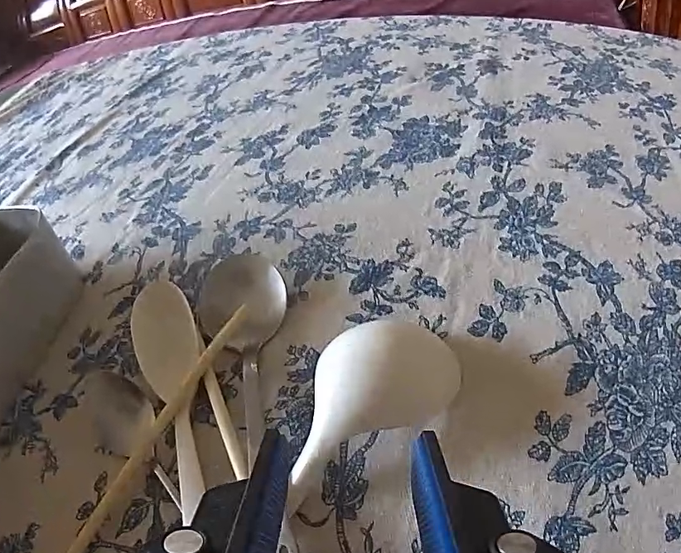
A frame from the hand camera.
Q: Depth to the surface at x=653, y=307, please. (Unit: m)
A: 0.200
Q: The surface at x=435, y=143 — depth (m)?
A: 0.319
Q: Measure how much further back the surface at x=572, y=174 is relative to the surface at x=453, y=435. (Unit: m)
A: 0.098
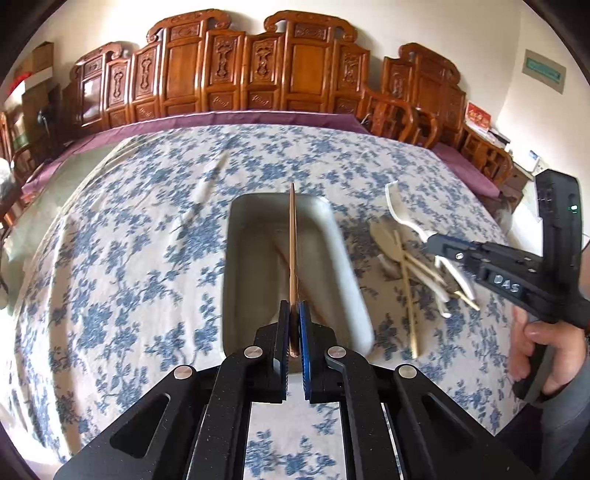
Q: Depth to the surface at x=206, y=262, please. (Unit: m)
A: 0.262
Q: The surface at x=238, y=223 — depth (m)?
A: 0.278
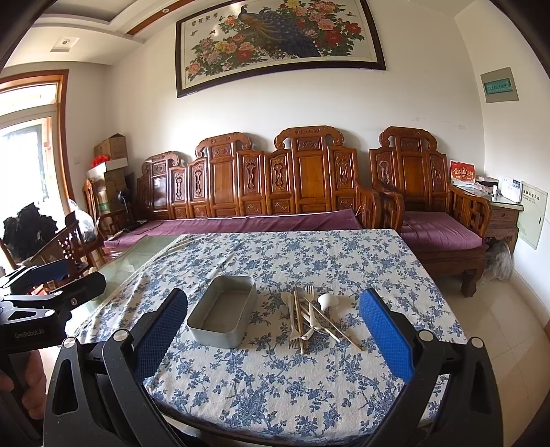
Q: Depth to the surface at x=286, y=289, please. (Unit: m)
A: 0.580
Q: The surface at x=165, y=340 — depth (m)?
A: 0.084
